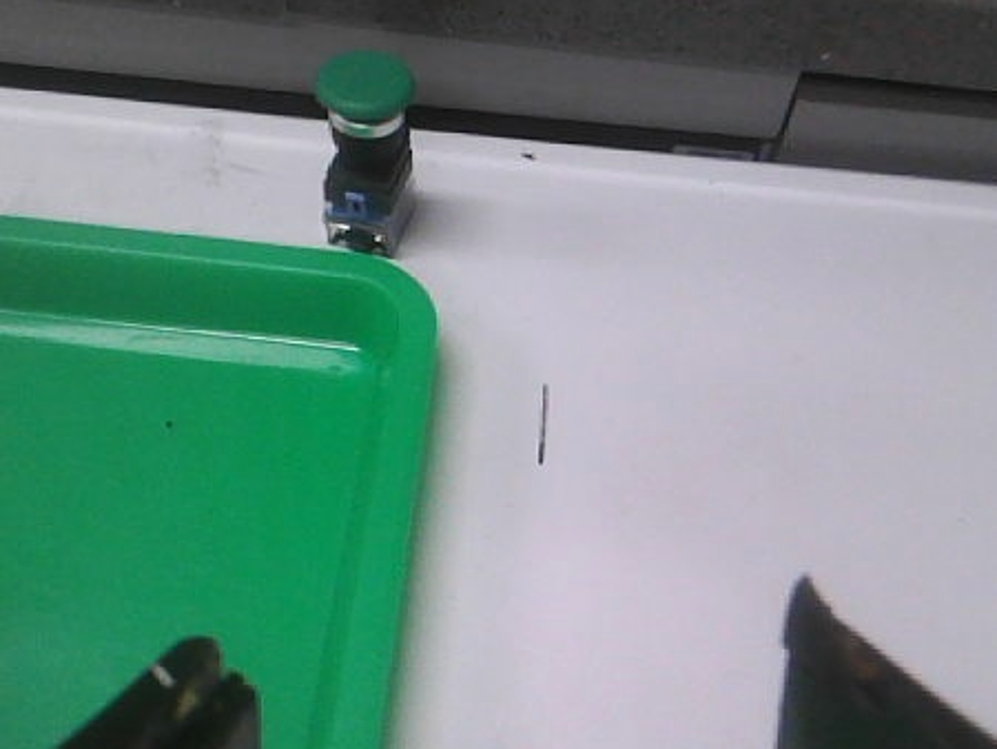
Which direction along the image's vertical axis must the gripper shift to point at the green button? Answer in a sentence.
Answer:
Shift up.
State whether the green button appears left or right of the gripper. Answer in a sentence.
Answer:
I'm going with left.
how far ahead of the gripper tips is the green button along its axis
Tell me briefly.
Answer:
Close to 334 millimeters.
